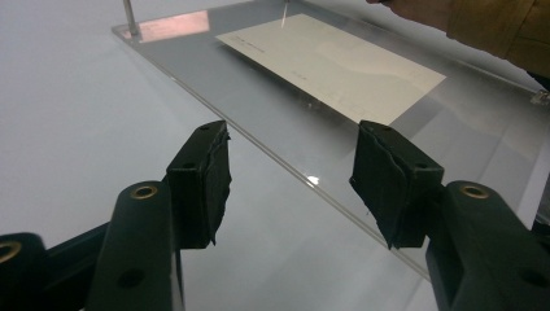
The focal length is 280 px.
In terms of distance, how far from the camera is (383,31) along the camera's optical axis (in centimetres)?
38.5

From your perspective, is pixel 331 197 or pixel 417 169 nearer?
pixel 417 169

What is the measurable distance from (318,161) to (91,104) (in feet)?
0.543

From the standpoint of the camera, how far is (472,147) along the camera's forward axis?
0.248 meters

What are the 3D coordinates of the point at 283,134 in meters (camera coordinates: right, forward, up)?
(0.007, 0.212, 0.016)

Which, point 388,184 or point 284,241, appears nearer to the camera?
point 388,184

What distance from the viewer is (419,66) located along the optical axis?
0.333 metres

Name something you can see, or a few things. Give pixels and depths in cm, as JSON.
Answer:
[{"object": "tan sleeve", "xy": [500, 26], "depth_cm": 29.0}]

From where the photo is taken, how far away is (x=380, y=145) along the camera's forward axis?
9.0 centimetres

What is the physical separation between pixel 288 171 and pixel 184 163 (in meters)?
0.117

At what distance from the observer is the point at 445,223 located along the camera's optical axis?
0.234 ft

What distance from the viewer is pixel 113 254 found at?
5.6 cm

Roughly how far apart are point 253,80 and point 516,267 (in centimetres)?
22.4

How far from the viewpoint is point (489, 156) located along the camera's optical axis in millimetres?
244

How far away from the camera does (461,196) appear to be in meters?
0.071

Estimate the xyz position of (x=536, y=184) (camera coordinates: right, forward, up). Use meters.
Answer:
(0.218, 0.232, -0.025)

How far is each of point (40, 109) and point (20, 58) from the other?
65mm
